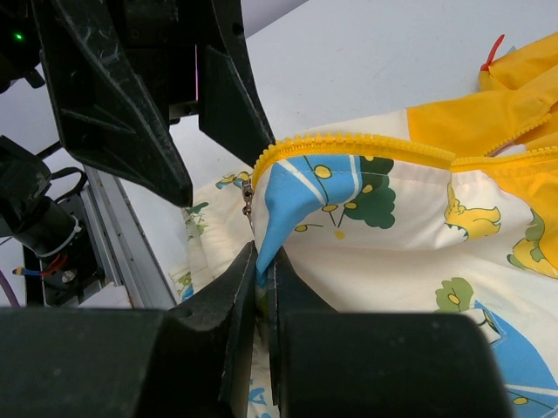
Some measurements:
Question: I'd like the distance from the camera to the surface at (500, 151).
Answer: It's roughly 28.8 centimetres from the lens.

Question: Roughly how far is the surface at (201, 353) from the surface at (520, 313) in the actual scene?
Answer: Around 22.0 centimetres, point to point.

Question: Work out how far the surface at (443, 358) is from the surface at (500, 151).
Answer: My estimate is 31.7 centimetres.

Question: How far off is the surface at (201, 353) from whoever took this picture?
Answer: Its depth is about 5.1 centimetres.

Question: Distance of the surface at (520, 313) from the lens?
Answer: It's roughly 20.1 centimetres from the lens.

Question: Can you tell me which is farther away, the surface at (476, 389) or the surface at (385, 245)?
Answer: The surface at (385, 245), by depth.

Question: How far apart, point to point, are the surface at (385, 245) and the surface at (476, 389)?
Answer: About 13.1 centimetres, straight-line.

